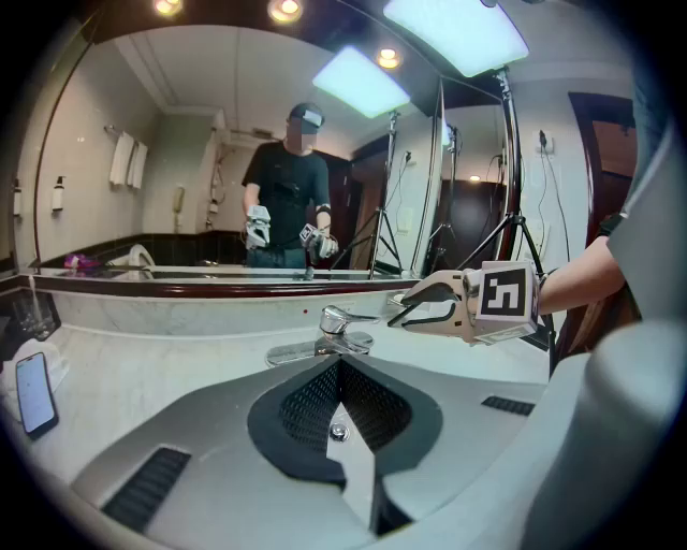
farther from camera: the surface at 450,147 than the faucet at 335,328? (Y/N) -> Y
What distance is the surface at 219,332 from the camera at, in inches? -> 12.3in, roughly.
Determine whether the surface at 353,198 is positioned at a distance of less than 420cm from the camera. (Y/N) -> Y
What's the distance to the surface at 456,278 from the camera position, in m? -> 0.210m from the camera.
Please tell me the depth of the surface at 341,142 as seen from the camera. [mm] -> It's 1614mm away.
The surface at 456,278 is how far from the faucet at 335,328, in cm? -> My estimate is 23.6cm.
